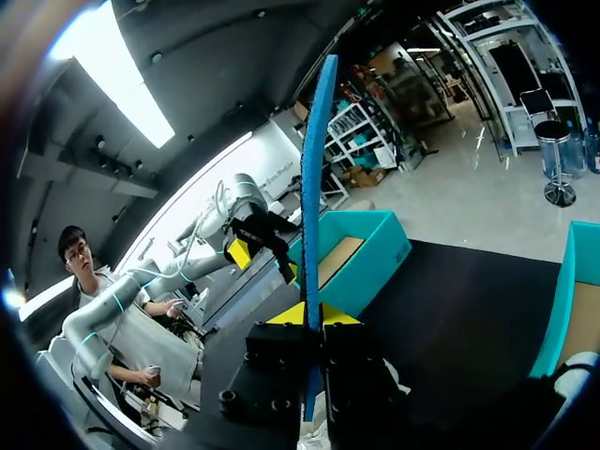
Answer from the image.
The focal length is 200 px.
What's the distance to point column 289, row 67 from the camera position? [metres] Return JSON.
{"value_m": 2.89}
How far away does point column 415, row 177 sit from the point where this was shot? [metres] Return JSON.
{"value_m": 2.57}
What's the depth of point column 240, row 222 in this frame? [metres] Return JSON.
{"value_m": 0.32}
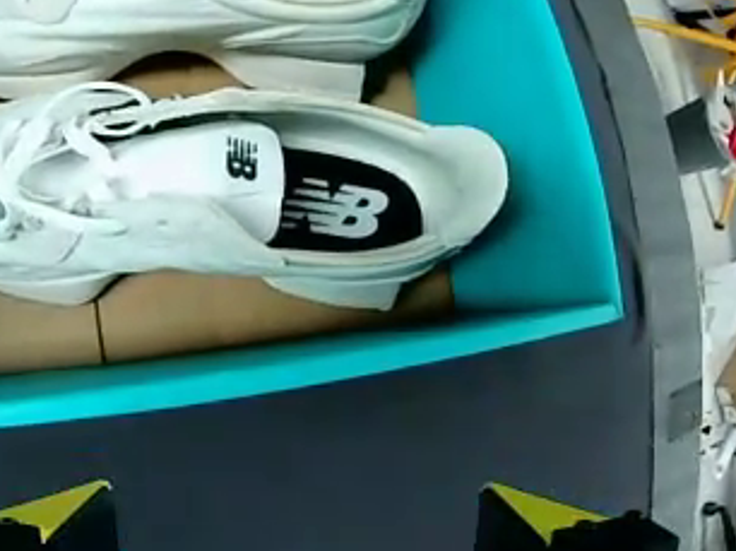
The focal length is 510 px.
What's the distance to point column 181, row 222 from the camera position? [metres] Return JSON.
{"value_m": 0.17}
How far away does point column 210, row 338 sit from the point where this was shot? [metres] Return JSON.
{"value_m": 0.26}
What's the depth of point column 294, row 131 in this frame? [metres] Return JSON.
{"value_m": 0.23}
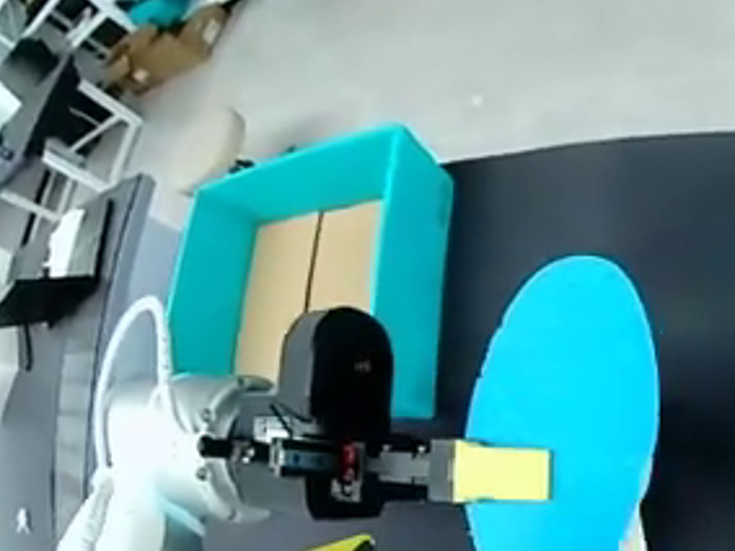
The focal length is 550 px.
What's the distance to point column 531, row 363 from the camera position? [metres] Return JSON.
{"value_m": 0.23}
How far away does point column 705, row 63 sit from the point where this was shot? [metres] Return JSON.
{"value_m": 1.36}
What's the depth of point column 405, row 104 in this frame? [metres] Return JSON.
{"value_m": 1.97}
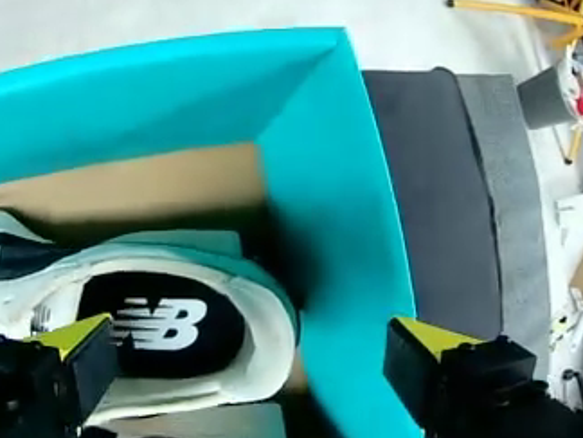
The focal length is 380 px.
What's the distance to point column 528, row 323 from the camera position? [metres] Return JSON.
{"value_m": 0.35}
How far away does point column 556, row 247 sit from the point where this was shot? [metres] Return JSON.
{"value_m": 1.46}
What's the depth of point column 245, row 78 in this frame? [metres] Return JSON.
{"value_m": 0.14}
